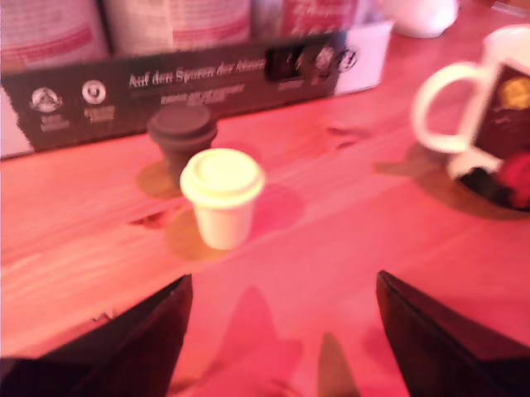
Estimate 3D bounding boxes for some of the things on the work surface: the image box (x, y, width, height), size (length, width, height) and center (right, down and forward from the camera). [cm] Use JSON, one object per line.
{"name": "white ceramic object", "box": [181, 148, 84, 102], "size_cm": [3.4, 3.1, 4.2], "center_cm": [-1.9, 0.5, 17.7]}

